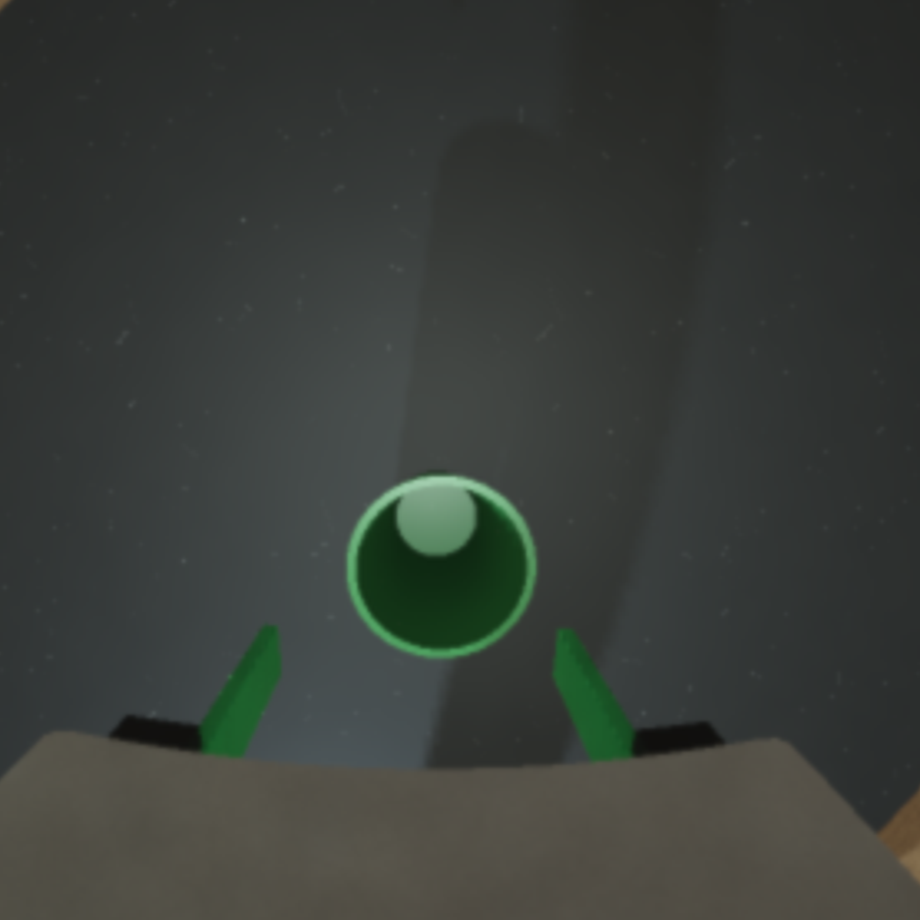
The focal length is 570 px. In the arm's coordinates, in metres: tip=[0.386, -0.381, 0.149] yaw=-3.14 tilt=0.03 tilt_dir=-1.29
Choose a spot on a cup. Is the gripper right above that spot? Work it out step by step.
Cup: at (441, 567)
Going straight down, the gripper lands at: (421, 522)
Gap right in the image: about 0.010 m
Gap up in the image: about -0.019 m
Image right, in the arm's axes = (cos(yaw), sin(yaw)) = (cos(-3.14), sin(-3.14)) = (-1.000, -0.002)
Image up, in the arm's axes = (-sin(yaw), cos(yaw)) = (0.002, -1.000)
Move = gap right * image right + gap up * image up = 0.010 * (-1.000, -0.002) + (-0.019) * (0.002, -1.000) = (-0.010, 0.019) m
Target = tip + move = (0.386, -0.381) + (-0.010, 0.019) = (0.376, -0.362) m
Distance to move = sqrt((-0.010)^2 + 0.019^2) = 0.021 m
Lined up (within 0.02 m)? 0.021 >= 0.02, so no
